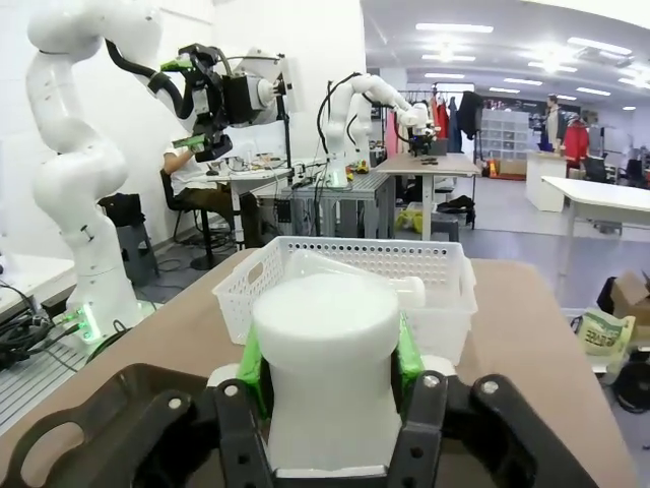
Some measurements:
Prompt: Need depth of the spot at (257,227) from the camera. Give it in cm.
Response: 304.4cm from the camera.

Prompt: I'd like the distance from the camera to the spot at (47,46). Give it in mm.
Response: 476mm.

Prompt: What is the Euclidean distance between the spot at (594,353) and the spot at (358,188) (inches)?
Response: My estimate is 62.0in.

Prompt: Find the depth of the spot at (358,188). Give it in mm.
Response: Its depth is about 2161mm.

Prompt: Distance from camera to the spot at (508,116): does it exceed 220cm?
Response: Yes

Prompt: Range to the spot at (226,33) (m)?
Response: 3.944m from the camera.

